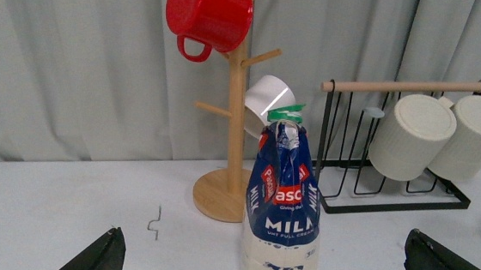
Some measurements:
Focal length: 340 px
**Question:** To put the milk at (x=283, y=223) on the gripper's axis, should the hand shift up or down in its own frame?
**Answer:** Down.

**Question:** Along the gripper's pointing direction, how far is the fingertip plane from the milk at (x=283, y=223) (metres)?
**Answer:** 0.139 metres.

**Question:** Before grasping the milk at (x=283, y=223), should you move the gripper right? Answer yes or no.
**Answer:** yes

